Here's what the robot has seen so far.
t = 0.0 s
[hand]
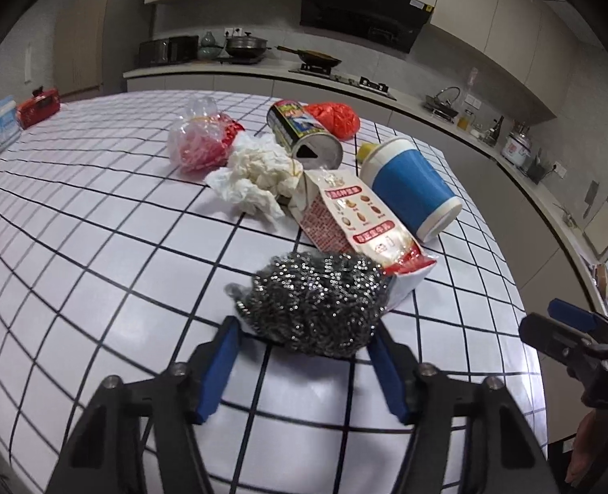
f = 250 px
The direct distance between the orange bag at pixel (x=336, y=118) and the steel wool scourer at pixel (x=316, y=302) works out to 12.0 in.
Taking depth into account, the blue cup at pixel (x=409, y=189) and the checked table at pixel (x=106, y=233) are 9.6 in apart.
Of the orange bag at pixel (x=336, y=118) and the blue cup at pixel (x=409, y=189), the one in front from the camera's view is the blue cup.
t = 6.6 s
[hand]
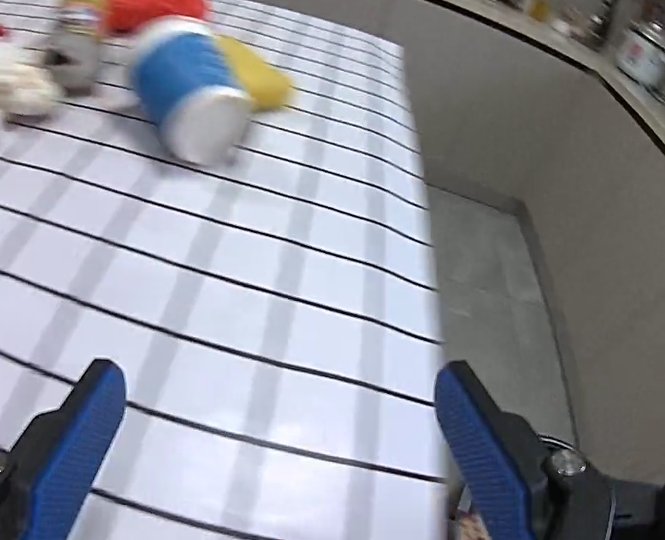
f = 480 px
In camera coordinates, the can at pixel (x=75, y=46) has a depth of 10.5 in.
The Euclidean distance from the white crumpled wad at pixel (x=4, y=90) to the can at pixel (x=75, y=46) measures 2.5 in.
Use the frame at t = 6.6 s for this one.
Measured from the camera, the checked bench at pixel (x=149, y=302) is 7.9 in away.
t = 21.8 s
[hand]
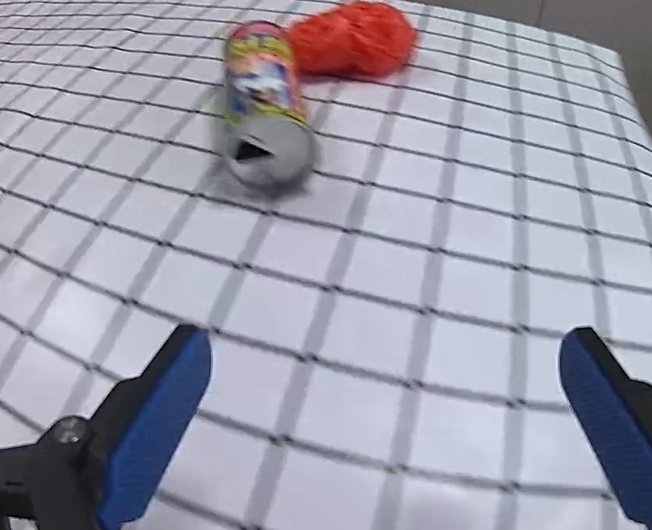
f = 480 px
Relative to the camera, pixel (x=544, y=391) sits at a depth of 7.4 in.
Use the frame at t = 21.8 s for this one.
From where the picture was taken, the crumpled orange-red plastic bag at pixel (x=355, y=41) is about 12.7 in away.
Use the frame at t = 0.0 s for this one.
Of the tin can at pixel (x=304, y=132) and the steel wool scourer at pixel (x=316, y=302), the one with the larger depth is the tin can.
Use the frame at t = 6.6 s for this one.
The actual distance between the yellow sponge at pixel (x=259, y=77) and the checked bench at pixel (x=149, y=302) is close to 8.2 in.
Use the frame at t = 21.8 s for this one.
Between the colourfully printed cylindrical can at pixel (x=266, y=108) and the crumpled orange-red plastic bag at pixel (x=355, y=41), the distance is 5.2 in.
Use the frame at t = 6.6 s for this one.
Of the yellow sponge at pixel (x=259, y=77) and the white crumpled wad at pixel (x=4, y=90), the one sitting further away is the yellow sponge.
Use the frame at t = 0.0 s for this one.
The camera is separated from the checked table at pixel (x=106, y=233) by 5.6 in.
